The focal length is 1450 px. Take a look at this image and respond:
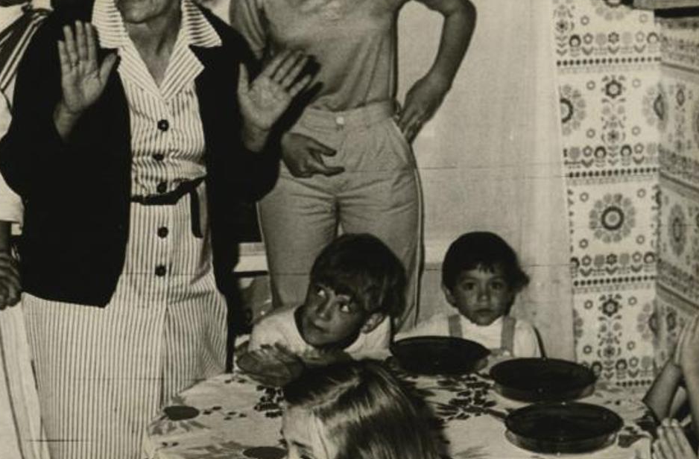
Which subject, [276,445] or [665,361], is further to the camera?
[665,361]

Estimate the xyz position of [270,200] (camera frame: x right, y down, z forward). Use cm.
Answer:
(-19, -7, 339)

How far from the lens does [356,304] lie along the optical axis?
3314 millimetres

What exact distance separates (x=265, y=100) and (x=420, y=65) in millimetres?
366

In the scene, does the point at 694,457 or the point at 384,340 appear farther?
the point at 384,340

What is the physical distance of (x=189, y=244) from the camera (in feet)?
11.0

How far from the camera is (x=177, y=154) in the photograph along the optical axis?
331 cm

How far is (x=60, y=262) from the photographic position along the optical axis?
3317mm

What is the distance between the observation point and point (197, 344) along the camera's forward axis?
3.38 metres

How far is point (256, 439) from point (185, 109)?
2.76ft

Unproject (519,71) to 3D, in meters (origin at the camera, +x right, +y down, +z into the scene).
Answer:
(0.39, -0.37, 3.38)

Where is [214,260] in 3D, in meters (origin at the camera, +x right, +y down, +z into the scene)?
(-0.32, 0.07, 3.39)

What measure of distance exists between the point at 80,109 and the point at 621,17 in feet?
4.14

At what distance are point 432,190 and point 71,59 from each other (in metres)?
0.88

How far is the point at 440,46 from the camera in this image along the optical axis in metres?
3.35

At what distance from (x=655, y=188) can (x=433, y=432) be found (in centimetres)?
101

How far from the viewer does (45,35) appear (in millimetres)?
3248

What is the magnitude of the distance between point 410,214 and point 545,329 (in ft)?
1.50

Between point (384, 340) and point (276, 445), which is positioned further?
point (384, 340)

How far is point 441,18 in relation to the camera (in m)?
3.33

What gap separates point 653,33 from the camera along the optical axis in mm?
3435
